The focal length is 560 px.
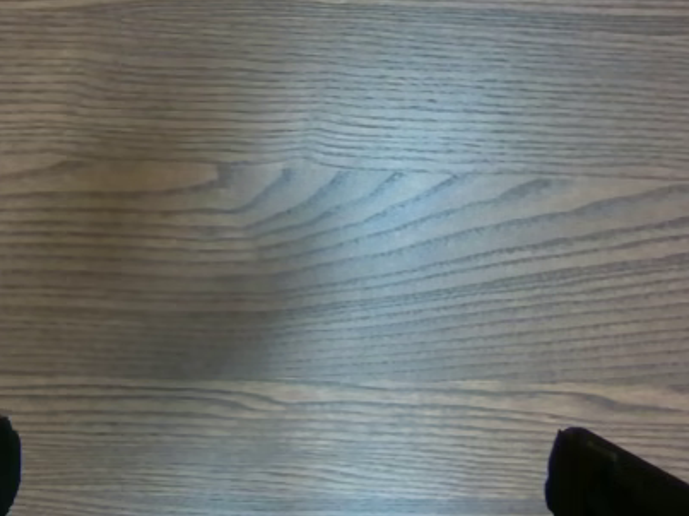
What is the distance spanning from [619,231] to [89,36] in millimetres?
317

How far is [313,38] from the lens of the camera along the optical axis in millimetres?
301

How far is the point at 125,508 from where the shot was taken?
316 mm

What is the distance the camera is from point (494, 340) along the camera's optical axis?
1.095 ft

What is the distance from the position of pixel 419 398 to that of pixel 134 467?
17.2 cm

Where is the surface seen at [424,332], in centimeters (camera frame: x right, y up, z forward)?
(4.5, -4.3, 32.8)

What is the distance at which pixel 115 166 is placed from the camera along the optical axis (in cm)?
29.4

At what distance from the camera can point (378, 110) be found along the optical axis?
0.310 m

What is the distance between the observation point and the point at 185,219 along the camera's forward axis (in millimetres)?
303

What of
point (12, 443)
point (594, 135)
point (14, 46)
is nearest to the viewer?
point (12, 443)

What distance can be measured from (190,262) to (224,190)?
0.045 meters

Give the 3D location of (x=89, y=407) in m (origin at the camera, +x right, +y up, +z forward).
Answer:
(-0.147, -0.086, 0.307)

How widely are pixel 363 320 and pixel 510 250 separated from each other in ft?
0.306

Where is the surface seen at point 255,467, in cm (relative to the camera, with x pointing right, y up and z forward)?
(-5.3, -12.3, 32.4)

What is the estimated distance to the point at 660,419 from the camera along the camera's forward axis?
0.353 m

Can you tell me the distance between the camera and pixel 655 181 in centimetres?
33.6

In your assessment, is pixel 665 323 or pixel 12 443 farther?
pixel 665 323

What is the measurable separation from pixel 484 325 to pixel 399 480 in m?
0.105

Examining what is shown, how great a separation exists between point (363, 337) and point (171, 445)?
0.128 meters

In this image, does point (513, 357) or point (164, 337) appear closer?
point (164, 337)

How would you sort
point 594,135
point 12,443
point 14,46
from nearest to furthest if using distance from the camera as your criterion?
point 12,443, point 14,46, point 594,135

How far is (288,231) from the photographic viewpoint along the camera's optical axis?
0.311 metres

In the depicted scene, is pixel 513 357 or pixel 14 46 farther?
pixel 513 357
